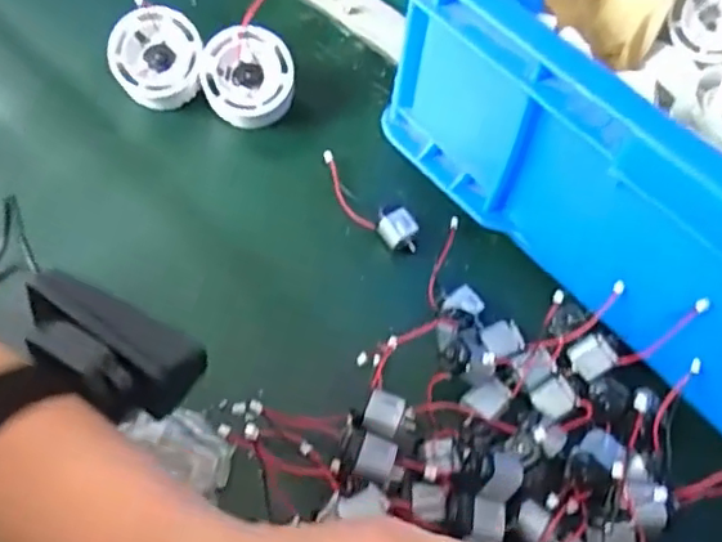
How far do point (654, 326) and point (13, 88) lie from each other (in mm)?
402

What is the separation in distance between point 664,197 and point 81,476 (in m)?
0.239

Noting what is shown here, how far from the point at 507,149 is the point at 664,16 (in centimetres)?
14.5

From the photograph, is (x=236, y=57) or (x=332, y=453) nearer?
(x=332, y=453)

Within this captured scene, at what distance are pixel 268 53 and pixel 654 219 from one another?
25.4 centimetres

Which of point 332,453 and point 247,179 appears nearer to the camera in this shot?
point 332,453

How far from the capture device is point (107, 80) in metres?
0.475

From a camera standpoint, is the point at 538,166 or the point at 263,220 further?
the point at 263,220

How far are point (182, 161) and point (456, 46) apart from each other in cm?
18.5

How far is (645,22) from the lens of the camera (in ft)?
1.375

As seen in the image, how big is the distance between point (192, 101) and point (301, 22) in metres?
0.112

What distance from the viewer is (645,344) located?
13.84 inches

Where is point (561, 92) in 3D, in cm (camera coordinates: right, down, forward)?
(8.8, -7.8, 32.2)

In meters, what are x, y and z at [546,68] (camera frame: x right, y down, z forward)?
(0.080, -0.087, 0.317)

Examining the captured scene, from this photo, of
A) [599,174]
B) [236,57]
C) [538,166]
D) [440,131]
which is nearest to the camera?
[599,174]

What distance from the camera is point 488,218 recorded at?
40.5 cm

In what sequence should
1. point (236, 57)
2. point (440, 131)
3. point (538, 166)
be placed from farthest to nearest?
point (236, 57)
point (440, 131)
point (538, 166)

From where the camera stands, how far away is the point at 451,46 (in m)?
0.363

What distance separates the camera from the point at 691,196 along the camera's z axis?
282 mm

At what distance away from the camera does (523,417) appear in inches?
13.89

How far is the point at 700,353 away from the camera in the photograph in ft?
1.073

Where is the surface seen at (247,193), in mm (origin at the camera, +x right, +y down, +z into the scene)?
(-67, -46, 438)

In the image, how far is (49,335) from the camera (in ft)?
0.901
